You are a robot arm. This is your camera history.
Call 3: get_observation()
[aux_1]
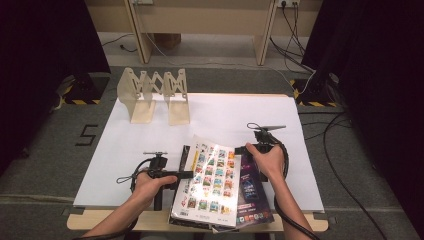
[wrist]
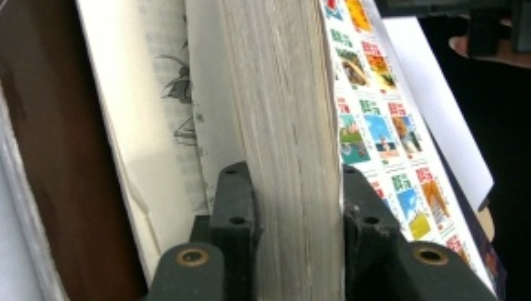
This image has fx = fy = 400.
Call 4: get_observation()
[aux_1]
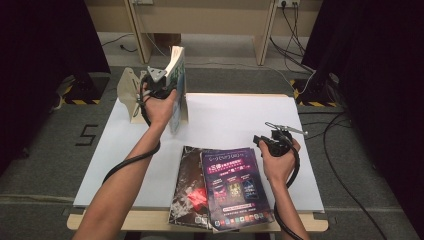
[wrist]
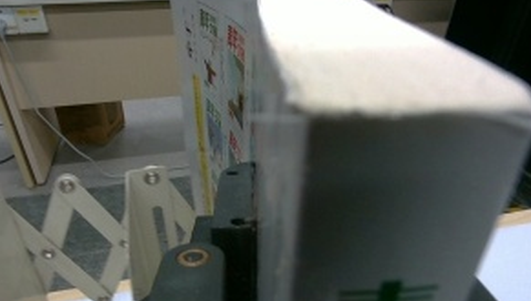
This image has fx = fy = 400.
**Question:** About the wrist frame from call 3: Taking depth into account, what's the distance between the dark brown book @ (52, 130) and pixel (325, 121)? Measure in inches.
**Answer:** Approximately 3 inches.

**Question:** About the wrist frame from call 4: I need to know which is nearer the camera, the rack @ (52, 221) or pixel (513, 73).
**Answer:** The rack @ (52, 221).

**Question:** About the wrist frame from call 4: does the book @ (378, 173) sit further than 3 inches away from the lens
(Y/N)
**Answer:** N.

